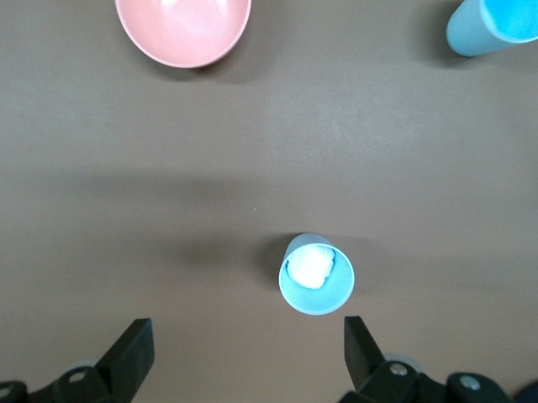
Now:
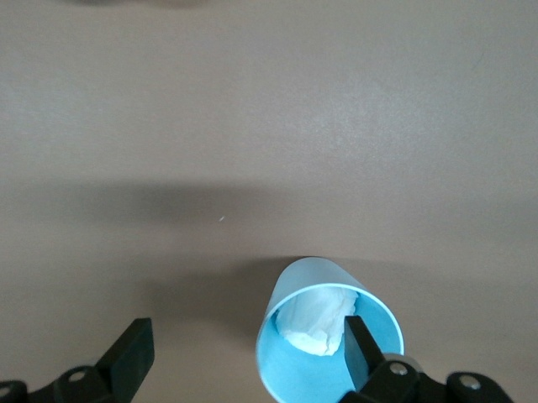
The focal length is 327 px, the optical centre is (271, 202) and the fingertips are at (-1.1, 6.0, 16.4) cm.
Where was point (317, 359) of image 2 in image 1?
[311, 290]
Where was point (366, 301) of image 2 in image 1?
[342, 257]
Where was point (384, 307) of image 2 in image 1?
[350, 264]
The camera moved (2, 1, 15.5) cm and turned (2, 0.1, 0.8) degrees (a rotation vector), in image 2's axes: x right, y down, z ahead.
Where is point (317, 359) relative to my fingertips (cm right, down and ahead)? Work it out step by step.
Same point in image 1: (311, 290)
Lens distortion: small
Corrected for the turn = (311, 290) rotated by (-2, -0.1, -0.8) degrees = (312, 302)
Parallax in y = 302 - 359 = -57 px
Pixels from centre = 302 - 202 = 100 px
Depth = (focal length × move down - pixels from centre × move ahead) / parallax = (327 × 1 - 100 × 15.5) / (-57) = (327 - 1550) / (-57) = -1223 / (-57) = 21.5 cm
Right of the camera ≈ 3.1 cm
Down from the camera ≈ 10.4 cm
Offset = (right, down, depth) - fingertips = (3.1, 10.4, 21.5) - (-1.1, 6.0, 16.4) = (4.2, 4.4, 5.1) cm
Between the fingers? no
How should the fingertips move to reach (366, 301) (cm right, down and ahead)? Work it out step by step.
Same point in image 1: (342, 257)
Lens distortion: small
Corrected for the turn = (342, 257) rotated by (-2, -0.1, -0.8) degrees = (343, 268)
Parallax in y = 268 - 301 = -33 px
Pixels from centre = 268 - 202 = 66 px
Depth = (focal length × move down - pixels from centre × move ahead) / parallax = (327 × 1 - 66 × 15.5) / (-33) = (327 - 1023) / (-33) = -696 / (-33) = 21.1 cm
Right of the camera = (x - centre x) × depth / focal length = (366 - 271) × 21.1 / 327 = 6.1 cm
Down from the camera = (y - centre y) × depth / focal length = (301 - 202) × 21.1 / 327 = 6.4 cm
Offset = (right, down, depth) - fingertips = (6.1, 6.4, 21.1) - (-1.1, 6.0, 16.4) = (7.2, 0.4, 4.7) cm
Between the fingers? no
